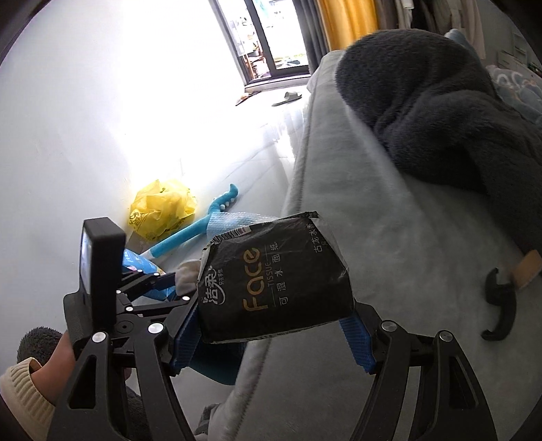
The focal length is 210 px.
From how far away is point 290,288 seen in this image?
89 mm

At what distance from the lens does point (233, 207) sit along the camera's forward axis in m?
0.92

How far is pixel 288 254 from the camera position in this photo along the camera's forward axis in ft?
0.32

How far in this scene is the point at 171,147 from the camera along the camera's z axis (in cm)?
113.0

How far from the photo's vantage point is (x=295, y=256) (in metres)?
0.10

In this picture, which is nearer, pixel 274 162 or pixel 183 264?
pixel 183 264

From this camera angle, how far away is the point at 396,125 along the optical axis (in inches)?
7.75

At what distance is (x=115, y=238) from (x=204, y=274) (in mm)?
86

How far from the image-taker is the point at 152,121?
96.5cm

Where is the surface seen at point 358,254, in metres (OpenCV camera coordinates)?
(0.076, 0.029, 0.173)

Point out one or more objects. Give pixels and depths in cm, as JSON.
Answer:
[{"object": "black tissue pack", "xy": [273, 279], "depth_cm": 9.2}]

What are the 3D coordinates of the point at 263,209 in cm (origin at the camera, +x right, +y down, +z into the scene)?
(-3.2, -4.5, 86.6)

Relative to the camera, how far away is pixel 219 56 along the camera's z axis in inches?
57.43

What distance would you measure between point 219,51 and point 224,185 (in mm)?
1455

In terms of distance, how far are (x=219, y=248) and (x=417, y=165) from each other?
218 millimetres

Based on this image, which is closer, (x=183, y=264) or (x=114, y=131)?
(x=183, y=264)

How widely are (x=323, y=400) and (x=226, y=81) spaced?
2.10 meters

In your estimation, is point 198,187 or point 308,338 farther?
point 198,187
